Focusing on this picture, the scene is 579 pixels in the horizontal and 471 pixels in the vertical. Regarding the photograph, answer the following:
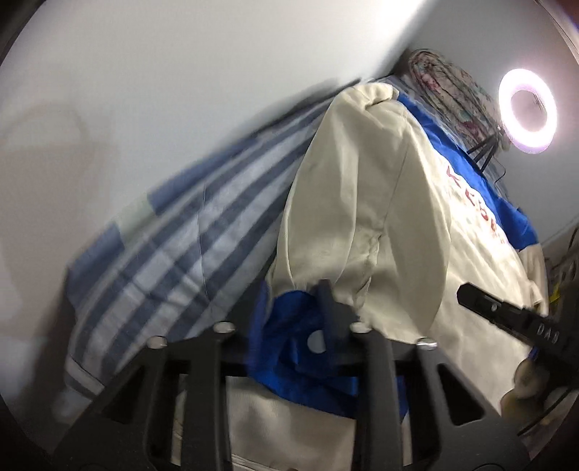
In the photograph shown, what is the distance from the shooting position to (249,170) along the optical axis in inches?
6.34

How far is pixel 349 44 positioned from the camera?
237 mm

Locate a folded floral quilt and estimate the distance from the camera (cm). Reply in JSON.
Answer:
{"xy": [445, 83], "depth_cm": 72.4}

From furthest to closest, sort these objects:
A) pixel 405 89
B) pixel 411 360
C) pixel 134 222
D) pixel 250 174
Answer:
1. pixel 405 89
2. pixel 250 174
3. pixel 134 222
4. pixel 411 360

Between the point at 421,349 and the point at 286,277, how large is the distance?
91 millimetres

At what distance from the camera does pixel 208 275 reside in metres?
0.12

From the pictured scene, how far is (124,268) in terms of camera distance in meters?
0.10

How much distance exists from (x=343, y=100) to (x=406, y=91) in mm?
800

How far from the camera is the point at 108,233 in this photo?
0.11 meters

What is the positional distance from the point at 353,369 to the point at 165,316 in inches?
3.74

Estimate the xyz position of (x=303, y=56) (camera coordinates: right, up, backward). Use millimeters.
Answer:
(15, 180, -180)

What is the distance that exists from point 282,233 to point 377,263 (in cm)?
8.6

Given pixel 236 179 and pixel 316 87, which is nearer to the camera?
pixel 236 179

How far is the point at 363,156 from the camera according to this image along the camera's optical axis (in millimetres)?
193

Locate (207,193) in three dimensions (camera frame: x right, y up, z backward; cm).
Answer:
(-5.4, 2.5, -14.0)

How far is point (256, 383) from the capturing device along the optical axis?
0.10 meters

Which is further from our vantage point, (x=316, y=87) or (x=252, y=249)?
(x=316, y=87)

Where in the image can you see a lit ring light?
(527,108)

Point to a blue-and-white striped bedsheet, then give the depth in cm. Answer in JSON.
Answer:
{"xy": [173, 238], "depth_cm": 11.9}

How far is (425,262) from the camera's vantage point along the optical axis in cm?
16.2

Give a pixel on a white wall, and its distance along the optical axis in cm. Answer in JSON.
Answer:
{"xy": [144, 90], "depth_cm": 7.8}
